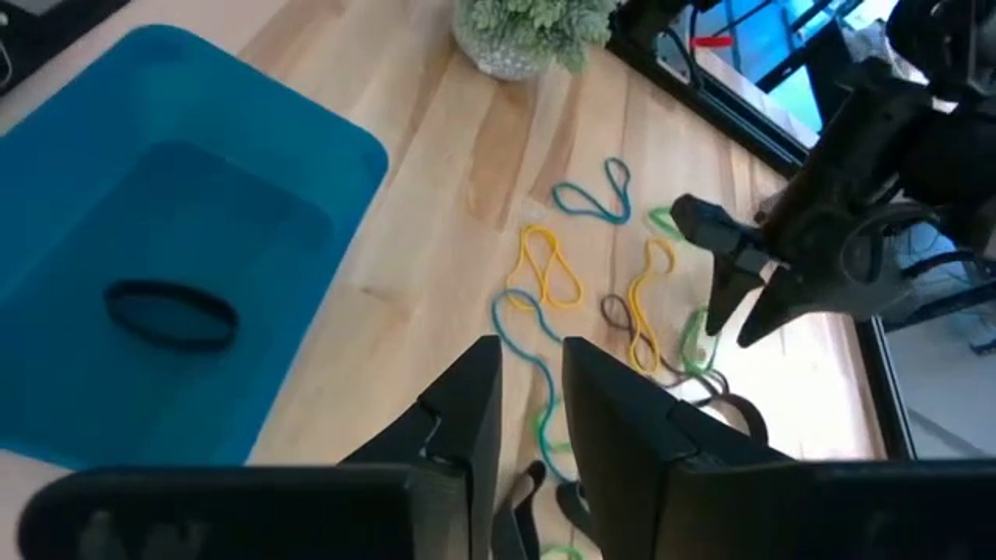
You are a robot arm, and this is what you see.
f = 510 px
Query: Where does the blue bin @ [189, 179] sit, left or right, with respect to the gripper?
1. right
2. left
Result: 2
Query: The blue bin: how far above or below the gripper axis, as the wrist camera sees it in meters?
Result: up by 0.009 meters
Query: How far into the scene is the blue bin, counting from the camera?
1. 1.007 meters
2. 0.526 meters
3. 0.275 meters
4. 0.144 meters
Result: 3
